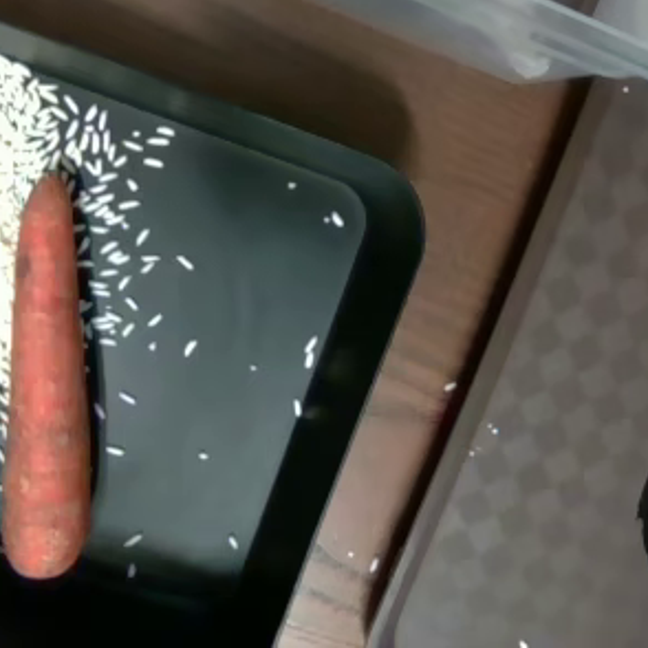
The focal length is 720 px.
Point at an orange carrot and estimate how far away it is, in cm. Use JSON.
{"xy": [49, 430], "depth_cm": 22.7}
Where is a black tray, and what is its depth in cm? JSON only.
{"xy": [298, 276], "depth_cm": 25.5}
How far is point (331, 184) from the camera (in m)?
0.252
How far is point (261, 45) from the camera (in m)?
0.246
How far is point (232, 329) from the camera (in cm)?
25.4
